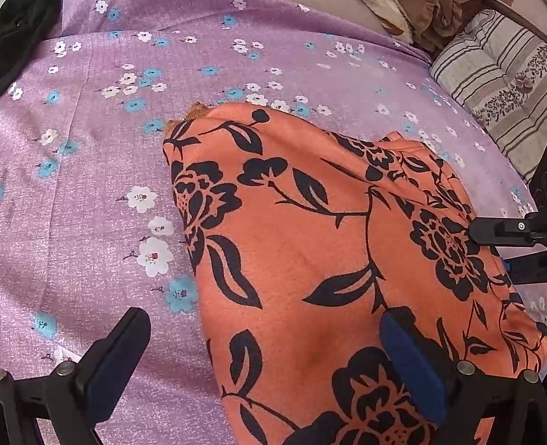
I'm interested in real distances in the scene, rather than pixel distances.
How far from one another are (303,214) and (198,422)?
119mm

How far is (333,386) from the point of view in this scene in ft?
0.286

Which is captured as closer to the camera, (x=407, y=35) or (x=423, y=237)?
(x=423, y=237)

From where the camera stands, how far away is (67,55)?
27.8 cm

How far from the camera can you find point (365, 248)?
12.3 centimetres

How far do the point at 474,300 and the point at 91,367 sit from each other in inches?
7.29

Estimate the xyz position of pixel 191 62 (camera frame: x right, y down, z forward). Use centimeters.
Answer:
(-10.8, -21.7, 31.3)

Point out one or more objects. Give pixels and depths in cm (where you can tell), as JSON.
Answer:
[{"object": "purple flowered bedsheet", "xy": [63, 192], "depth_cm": 16.9}, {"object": "striped cushion", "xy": [522, 89]}]

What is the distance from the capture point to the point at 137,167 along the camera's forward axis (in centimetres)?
19.7

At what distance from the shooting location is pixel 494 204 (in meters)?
0.289

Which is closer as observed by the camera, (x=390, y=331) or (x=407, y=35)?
(x=390, y=331)

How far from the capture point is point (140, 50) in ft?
1.015

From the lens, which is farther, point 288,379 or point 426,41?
point 426,41

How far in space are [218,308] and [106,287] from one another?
0.088 m

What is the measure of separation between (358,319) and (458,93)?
2.254 feet

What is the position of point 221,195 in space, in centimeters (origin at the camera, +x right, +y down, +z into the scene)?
(-2.5, -1.3, 13.0)

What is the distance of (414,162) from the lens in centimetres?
21.2

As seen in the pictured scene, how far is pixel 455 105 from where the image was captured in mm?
467
